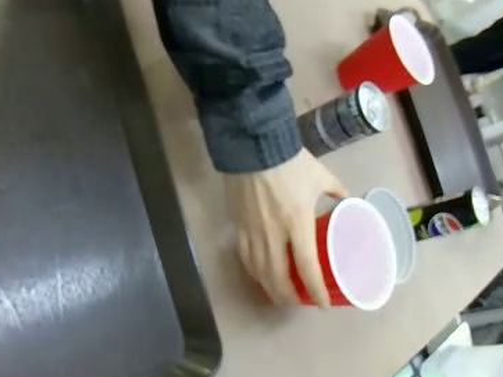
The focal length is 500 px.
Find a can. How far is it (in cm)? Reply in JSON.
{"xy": [353, 116], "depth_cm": 49.2}
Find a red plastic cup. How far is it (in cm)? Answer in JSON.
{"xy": [393, 59], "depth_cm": 58.4}
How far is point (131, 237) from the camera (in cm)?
43.5
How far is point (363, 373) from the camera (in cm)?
62.3
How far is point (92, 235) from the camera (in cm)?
40.9
